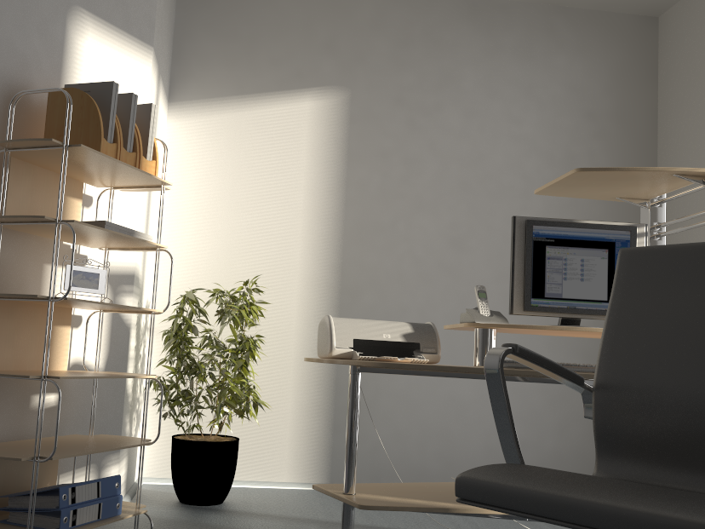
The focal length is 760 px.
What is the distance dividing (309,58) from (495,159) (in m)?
1.27

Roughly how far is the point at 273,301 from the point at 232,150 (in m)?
0.91

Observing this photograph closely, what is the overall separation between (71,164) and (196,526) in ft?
5.16

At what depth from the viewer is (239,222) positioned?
4.32m

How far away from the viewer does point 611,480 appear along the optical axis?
137cm

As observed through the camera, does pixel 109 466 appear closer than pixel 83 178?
No

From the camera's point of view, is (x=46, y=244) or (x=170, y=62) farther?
(x=170, y=62)

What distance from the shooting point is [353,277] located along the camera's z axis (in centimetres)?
438

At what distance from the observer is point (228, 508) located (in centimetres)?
353

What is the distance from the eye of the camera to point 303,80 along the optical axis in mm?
4470

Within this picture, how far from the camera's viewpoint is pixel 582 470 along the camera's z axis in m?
4.46

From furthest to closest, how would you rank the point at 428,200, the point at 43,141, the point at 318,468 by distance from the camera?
the point at 428,200 > the point at 318,468 > the point at 43,141

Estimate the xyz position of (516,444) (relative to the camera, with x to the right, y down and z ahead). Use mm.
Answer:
(337, 370, 1562)

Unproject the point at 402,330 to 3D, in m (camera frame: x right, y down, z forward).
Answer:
(0.18, 0.24, 2.81)

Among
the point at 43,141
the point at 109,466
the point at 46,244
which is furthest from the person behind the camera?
the point at 109,466

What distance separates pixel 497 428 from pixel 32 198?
1924 millimetres

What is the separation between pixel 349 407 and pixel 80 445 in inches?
37.4

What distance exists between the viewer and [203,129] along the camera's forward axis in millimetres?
4343

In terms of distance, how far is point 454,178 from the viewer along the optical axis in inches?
179

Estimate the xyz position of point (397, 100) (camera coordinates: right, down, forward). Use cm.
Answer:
(27, -98, 454)

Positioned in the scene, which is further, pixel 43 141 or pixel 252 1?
pixel 252 1

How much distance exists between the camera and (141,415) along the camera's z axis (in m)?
4.04

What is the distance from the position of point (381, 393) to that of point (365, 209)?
107 centimetres
